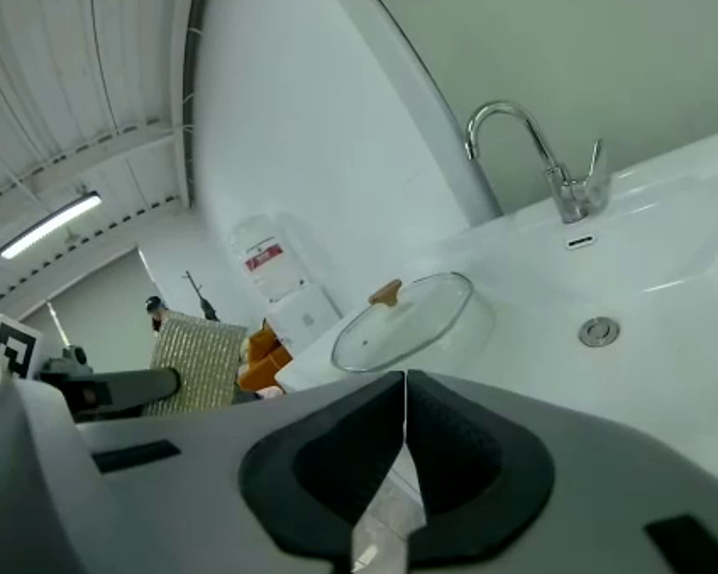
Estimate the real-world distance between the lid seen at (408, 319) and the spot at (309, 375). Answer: 20.6 centimetres.
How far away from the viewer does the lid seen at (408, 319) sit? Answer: 45.8 centimetres.
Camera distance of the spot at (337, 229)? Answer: 102.5 centimetres.
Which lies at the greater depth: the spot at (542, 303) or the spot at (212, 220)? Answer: The spot at (212, 220).
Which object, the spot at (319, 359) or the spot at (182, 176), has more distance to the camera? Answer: The spot at (182, 176).
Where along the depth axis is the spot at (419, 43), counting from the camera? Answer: 52.0 centimetres.
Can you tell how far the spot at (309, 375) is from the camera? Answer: 46.4 centimetres.
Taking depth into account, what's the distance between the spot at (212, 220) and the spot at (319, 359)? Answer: 309.3 centimetres.
